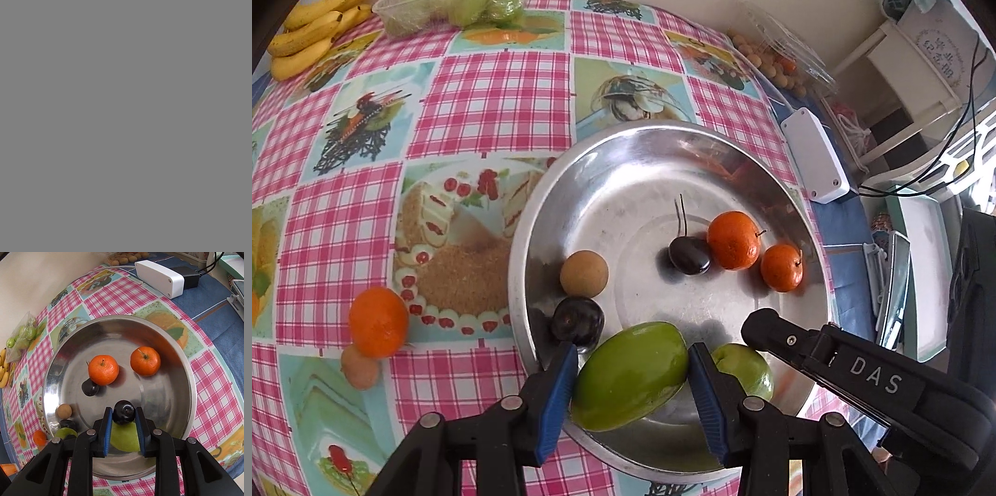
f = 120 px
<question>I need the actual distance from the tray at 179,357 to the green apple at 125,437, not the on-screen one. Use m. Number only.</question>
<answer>0.106</answer>
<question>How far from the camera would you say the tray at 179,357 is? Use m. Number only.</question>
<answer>0.114</answer>
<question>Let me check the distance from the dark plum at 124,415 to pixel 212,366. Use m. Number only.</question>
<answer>0.137</answer>
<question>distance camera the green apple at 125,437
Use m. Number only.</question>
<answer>0.113</answer>
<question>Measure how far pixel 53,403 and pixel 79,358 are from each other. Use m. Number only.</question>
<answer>0.098</answer>
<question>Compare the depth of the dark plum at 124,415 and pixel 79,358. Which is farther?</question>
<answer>pixel 79,358</answer>
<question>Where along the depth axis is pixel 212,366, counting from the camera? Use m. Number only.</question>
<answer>0.125</answer>
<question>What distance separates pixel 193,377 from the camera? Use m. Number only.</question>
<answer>0.104</answer>
